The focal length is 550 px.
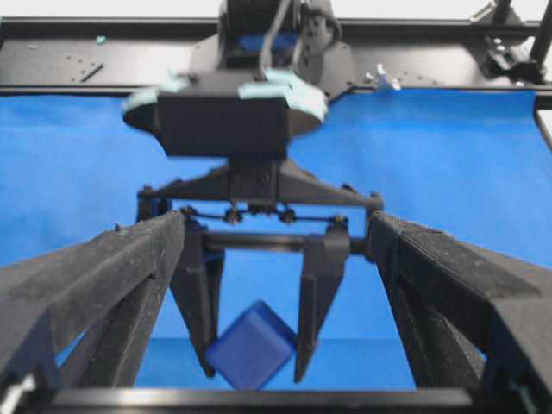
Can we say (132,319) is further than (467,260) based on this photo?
Yes

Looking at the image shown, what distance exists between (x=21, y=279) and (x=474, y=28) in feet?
2.60

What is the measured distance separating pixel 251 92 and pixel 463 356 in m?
0.16

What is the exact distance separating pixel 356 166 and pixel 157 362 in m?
0.29

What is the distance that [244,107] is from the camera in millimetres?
248

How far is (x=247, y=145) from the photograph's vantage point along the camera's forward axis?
0.26 metres

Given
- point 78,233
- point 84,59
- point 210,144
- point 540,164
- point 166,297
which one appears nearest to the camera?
point 210,144

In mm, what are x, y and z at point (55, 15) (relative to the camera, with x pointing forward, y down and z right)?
(789, -272, -304)

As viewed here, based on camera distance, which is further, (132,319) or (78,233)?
(78,233)

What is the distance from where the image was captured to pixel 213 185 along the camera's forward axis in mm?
295

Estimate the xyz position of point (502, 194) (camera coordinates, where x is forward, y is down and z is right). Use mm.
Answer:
(554, -9, 239)

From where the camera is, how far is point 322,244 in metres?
0.28

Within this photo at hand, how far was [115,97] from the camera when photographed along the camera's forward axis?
64.6cm

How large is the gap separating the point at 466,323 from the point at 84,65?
27.78 inches

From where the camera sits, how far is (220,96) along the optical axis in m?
0.25

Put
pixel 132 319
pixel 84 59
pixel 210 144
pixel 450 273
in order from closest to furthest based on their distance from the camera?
1. pixel 450 273
2. pixel 132 319
3. pixel 210 144
4. pixel 84 59

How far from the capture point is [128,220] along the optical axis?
527mm

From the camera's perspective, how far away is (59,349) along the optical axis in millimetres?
93

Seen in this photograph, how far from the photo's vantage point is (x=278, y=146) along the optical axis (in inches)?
10.18

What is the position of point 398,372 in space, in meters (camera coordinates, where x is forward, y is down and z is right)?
(0.418, 0.129, 0.101)

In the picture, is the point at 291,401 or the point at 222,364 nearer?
the point at 291,401

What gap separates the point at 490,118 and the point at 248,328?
1.557 feet

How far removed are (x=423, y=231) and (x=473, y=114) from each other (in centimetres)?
54.9
